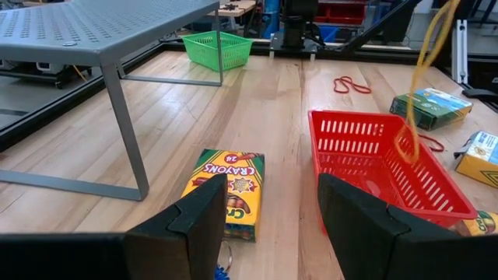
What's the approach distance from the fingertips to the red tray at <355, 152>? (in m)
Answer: 0.206
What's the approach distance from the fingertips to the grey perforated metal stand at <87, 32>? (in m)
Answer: 0.147
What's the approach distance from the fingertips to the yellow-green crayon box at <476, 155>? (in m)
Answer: 0.169
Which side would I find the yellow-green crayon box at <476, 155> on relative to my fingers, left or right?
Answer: right
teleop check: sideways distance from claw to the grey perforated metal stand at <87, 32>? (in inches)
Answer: left: 6.2
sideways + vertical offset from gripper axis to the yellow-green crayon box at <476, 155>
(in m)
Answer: right: 0.249, down: 0.057
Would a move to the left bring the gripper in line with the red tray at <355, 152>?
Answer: Nope.
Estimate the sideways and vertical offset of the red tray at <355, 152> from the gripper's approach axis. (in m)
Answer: right: 0.124, down: 0.069
